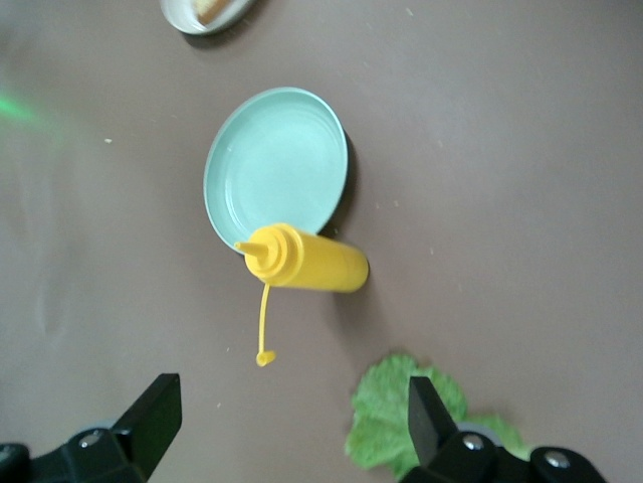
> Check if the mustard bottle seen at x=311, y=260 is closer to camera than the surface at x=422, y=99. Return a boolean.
true
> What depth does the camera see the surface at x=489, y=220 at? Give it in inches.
13.8 in
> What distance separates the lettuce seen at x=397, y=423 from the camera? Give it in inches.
13.8 in
